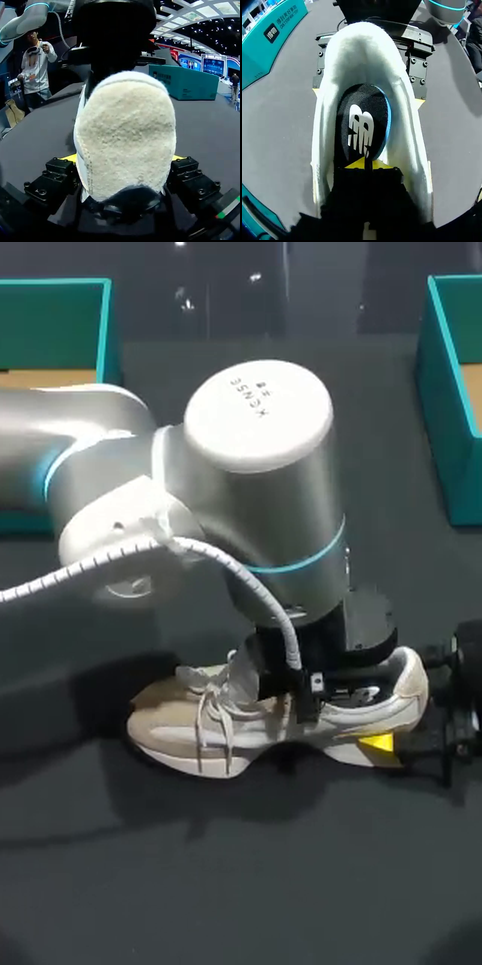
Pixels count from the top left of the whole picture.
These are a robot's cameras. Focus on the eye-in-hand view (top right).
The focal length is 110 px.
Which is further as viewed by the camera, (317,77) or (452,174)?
(452,174)

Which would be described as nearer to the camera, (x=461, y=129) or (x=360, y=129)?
(x=360, y=129)

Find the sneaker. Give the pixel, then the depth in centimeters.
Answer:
[412,145], 6.3 centimeters

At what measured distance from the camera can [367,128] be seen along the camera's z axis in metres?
0.105

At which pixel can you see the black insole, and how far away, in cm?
(362,115), 10.4 cm

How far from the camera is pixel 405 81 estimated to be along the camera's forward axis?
61 millimetres

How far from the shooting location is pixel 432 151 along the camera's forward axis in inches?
5.48

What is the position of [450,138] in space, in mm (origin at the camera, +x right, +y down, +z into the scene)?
(157, 34, 139)

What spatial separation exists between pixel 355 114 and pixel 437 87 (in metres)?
0.164

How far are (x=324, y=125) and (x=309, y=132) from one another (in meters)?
0.101

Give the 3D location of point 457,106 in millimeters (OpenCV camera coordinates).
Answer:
(189, -28, 146)

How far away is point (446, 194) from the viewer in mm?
120

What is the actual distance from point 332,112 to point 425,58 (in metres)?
0.108

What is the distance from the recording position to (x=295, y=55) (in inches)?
7.31

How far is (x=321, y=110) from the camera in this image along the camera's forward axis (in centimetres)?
7.1

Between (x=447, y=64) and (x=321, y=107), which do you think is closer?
(x=321, y=107)

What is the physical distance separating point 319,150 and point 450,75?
0.266 metres

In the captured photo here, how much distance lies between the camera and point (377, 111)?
100 millimetres

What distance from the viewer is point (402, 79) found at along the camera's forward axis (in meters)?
0.061
